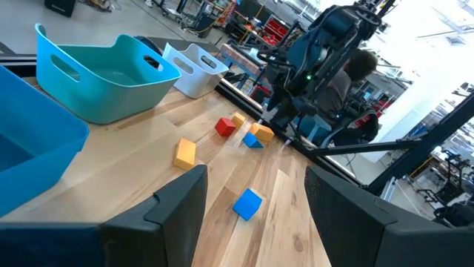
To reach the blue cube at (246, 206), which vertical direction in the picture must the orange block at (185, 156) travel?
down
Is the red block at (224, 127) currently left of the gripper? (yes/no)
yes
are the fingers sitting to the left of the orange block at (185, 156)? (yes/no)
no
